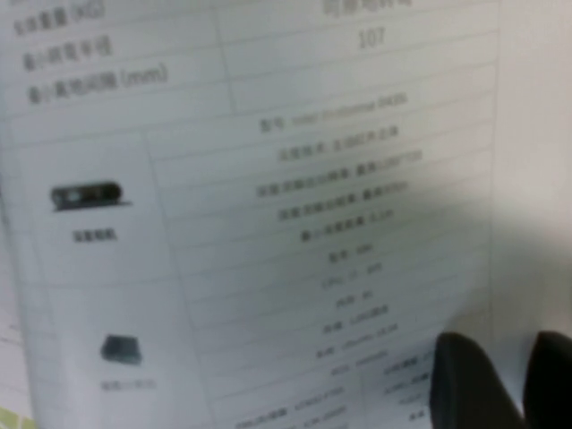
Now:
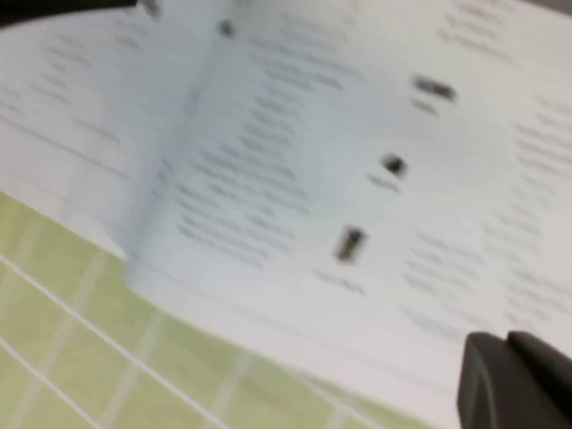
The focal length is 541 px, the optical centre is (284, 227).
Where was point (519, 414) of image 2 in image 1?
on the gripper
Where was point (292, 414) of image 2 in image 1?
out of view
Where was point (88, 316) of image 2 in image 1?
out of view
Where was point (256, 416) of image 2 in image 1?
out of view
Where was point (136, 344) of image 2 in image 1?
out of view
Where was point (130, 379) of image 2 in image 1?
out of view
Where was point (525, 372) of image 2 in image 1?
on the gripper
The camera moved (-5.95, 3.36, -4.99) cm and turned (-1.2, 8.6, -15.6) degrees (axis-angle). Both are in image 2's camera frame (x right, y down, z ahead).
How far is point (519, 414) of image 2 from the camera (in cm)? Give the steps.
Match in image 1: it moves with the camera, so can't triangulate
Depth by eye ≈ 8.3 cm
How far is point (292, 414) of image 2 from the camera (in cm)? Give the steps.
Match in image 1: out of view, so can't triangulate
Depth by eye ≈ 23.3 cm
